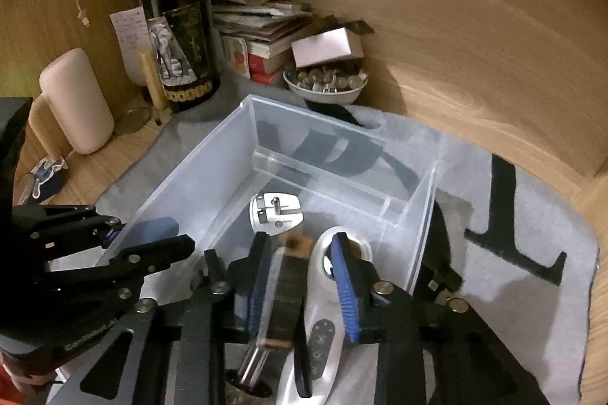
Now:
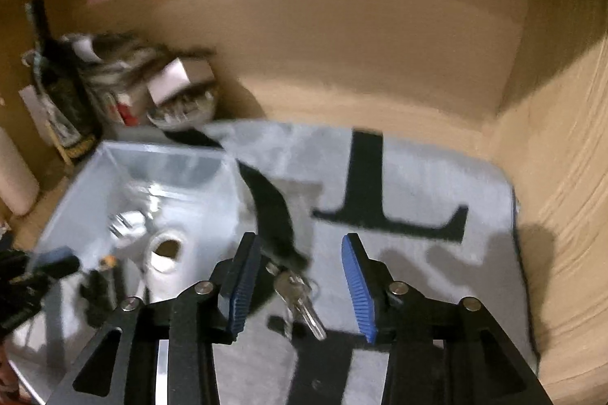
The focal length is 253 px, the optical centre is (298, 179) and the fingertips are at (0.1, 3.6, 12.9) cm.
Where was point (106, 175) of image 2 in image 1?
[239, 134]
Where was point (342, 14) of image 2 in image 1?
[509, 40]
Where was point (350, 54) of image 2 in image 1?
[506, 80]
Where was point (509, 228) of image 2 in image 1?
[589, 281]
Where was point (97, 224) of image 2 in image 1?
[210, 193]
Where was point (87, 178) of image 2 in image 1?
[218, 133]
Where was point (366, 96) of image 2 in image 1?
[506, 124]
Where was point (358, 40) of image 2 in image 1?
[516, 70]
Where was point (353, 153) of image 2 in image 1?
[494, 179]
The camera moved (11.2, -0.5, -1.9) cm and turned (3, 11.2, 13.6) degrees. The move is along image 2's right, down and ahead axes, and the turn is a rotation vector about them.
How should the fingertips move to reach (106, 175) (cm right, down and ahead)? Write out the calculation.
Same point in image 1: (239, 134)
Lens distortion: too large to triangulate
Depth by eye: about 21.3 cm
Right of the camera: about -20.6 cm
Down from the camera: about -0.5 cm
Offset = (right, down, depth) - fingertips = (-20.6, -0.5, 21.3) - (0.1, 3.6, 12.9) = (-20.7, -4.1, 8.4) cm
Would the fingertips close on that exact spot? no
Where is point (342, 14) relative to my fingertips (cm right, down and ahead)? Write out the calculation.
Same point in image 1: (509, 40)
Lens distortion: too large to triangulate
Depth by eye: about 25.2 cm
Right of the camera: about 5.2 cm
Down from the camera: about -19.7 cm
Offset = (right, down, depth) - fingertips = (5.2, -19.7, 25.2) - (0.1, 3.6, 12.9) = (5.1, -23.3, 12.3) cm
Would the fingertips close on that exact spot? no
